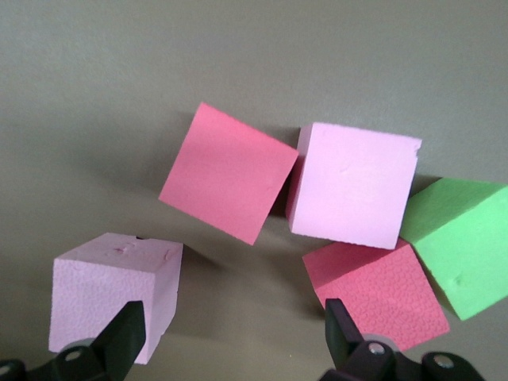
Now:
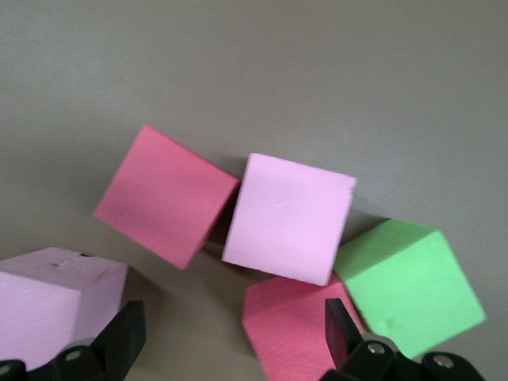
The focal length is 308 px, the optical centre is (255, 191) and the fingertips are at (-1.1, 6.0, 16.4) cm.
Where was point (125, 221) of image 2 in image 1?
[190, 202]
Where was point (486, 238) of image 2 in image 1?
out of view
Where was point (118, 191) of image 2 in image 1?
[181, 172]
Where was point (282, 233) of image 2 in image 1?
[350, 201]
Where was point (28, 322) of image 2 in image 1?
[109, 305]
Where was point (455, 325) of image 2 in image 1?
out of view
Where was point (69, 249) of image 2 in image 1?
[124, 234]
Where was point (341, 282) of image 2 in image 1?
[409, 244]
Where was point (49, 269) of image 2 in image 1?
[116, 254]
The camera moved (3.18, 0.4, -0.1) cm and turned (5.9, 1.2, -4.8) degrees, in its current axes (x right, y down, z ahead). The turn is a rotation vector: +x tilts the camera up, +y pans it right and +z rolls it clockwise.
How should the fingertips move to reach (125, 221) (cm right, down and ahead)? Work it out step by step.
Match in image 1: (190, 202)
Lens distortion: small
Corrected for the turn = (190, 202) rotated by (-5.9, -1.2, 4.8) degrees = (181, 228)
Disparity in x = 181 − 125 = 56 px
Pixels from centre = 181 − 255 = -74 px
Depth = (focal length × move right − pixels from centre × move ahead) / disparity = (308 × 3.18 − (-74) × (-0.1)) / 56 = (979.44 − 7.4) / 56 = 972.04 / 56 = 17.4 cm
Right of the camera = (x − centre x) × depth / focal length = (125 − 255) × 17.4 / 308 = -7.3 cm
Down from the camera = (y − centre y) × depth / focal length = (221 − 191) × 17.4 / 308 = 1.7 cm
From the fingertips = (right, down, depth) − fingertips = (-7.3, 1.7, 17.4) − (-1.1, 6.0, 16.4) = (-6.2, -4.3, 1.0) cm
Is that point where the fingertips would close? no
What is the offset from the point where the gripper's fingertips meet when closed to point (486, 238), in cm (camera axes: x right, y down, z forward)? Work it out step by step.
Match in image 1: out of view, so can't triangulate
Depth by eye ≈ 22.7 cm
Right of the camera ≈ 17.3 cm
Down from the camera ≈ 3.5 cm
From the fingertips = (right, down, depth) − fingertips = (17.3, 3.5, 22.7) − (-1.1, 6.0, 16.4) = (18.4, -2.5, 6.3) cm
Is that point where the fingertips would close? no
